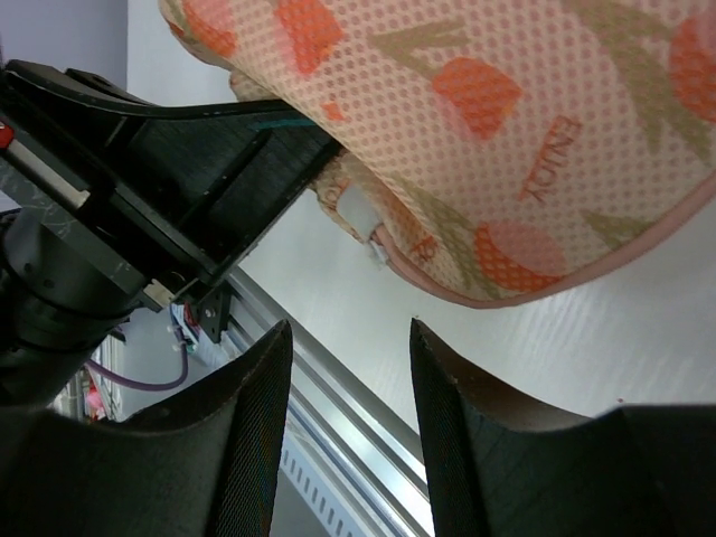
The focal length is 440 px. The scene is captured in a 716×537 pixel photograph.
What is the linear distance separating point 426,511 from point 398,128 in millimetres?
235

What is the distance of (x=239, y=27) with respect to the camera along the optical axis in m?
0.130

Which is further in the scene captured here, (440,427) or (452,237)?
(452,237)

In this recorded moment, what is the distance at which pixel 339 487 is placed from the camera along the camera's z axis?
32.4 centimetres

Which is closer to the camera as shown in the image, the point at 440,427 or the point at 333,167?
the point at 440,427

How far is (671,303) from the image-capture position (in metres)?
0.158

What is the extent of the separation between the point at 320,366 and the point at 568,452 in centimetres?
29.3

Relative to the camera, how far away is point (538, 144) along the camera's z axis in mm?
107

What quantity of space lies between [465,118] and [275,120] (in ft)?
0.246

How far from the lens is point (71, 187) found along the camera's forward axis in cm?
14.6

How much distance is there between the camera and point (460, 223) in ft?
0.404

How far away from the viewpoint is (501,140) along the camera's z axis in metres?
0.110

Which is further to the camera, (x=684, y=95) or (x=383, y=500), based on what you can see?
(x=383, y=500)

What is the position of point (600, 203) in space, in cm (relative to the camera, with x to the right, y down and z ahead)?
(6.1, -1.7, 10.8)

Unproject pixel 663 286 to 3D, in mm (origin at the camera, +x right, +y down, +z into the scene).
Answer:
(113, 6, 159)

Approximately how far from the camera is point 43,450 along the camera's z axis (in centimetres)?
3.5

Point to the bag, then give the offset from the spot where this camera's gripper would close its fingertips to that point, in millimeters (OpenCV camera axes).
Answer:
(503, 145), offset (39, -52, -39)

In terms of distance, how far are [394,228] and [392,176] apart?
24 mm
